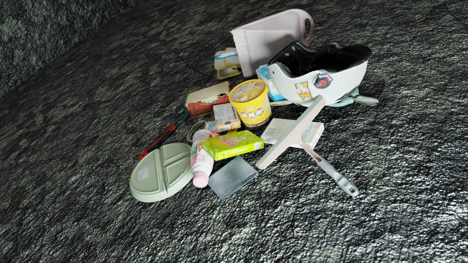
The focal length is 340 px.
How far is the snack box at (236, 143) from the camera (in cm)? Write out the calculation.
Edge pixels: (206, 151), (260, 138)
Real size: about 15.6 cm
Apparent size = sqrt((260 - 206)^2 + (151 - 138)^2) = 56 px
Distance from the camera = focal length * real size / apparent size = 340 * 15.6 / 56 = 94.7 cm
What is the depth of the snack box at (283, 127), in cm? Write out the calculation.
Edge pixels: (264, 130), (320, 136)
Real size: about 15.6 cm
Apparent size = sqrt((320 - 264)^2 + (136 - 130)^2) = 56 px
Distance from the camera = focal length * real size / apparent size = 340 * 15.6 / 56 = 94.7 cm
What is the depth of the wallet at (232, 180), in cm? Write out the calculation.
Edge pixels: (214, 191), (249, 164)
Real size: about 11.9 cm
Apparent size = sqrt((249 - 214)^2 + (191 - 164)^2) = 44 px
Distance from the camera = focal length * real size / apparent size = 340 * 11.9 / 44 = 92.0 cm
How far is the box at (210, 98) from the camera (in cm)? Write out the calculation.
Edge pixels: (185, 104), (231, 89)
Real size: about 17.0 cm
Apparent size = sqrt((231 - 185)^2 + (104 - 89)^2) = 48 px
Distance from the camera = focal length * real size / apparent size = 340 * 17.0 / 48 = 120.4 cm
